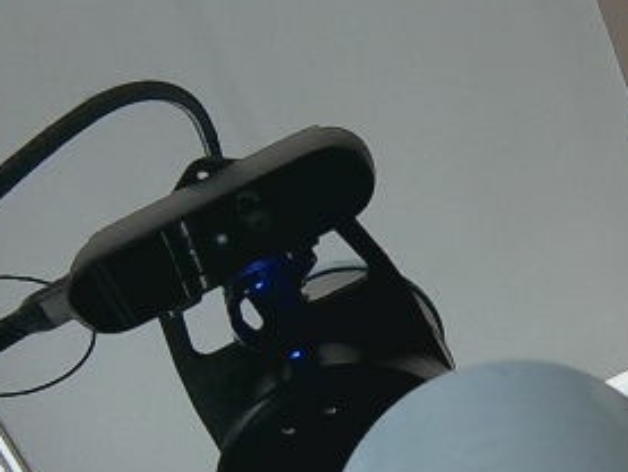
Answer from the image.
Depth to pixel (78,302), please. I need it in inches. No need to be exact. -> approximately 11 in
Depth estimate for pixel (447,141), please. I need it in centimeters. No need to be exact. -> approximately 232 cm
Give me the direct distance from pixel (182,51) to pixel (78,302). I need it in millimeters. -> approximately 2044 mm
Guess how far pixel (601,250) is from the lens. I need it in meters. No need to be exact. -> approximately 2.37 m
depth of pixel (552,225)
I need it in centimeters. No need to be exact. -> approximately 236 cm
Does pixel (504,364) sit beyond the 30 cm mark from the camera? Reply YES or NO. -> NO
